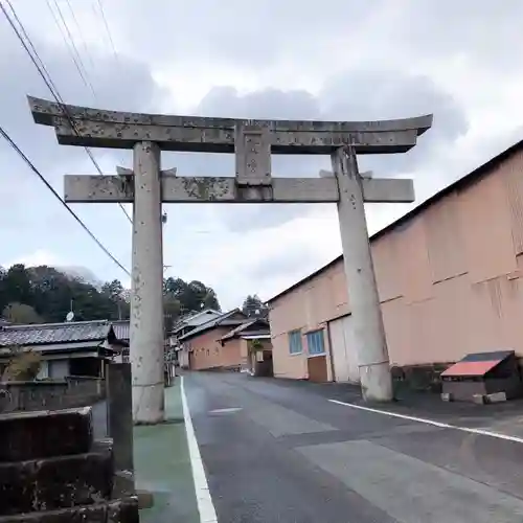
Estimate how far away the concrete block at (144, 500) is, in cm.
533.2
